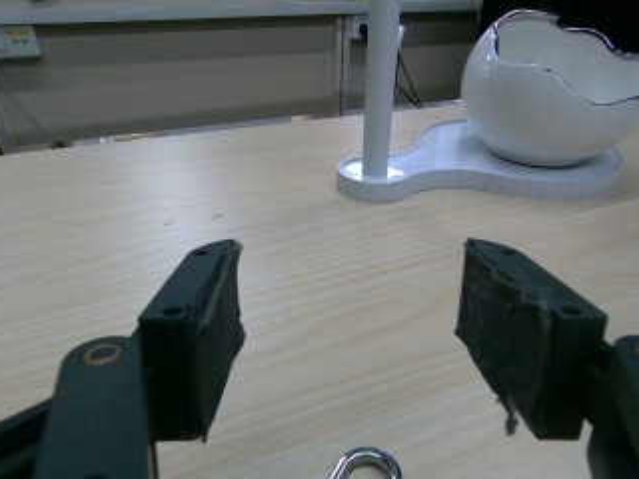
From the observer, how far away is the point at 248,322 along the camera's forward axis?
0.687 feet

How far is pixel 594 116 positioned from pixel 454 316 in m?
0.191

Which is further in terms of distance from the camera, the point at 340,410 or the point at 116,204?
the point at 116,204

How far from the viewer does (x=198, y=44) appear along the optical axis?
57.14 inches

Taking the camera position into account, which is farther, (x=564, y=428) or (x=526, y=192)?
(x=526, y=192)

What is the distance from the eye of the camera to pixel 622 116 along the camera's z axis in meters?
0.298

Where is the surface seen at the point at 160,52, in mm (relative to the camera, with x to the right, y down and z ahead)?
(-526, -619, 1424)

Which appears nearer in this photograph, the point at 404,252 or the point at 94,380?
the point at 94,380

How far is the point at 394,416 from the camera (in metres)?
0.165

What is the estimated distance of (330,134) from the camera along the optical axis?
0.463 metres

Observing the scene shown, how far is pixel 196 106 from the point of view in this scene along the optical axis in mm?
1559

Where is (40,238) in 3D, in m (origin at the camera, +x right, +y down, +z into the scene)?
(-0.181, -0.001, 0.278)

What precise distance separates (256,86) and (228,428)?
158.5cm

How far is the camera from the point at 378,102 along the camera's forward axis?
0.307m

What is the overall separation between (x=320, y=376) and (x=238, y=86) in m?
1.550

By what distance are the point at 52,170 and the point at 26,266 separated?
161 millimetres

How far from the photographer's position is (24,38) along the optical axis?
1.260m
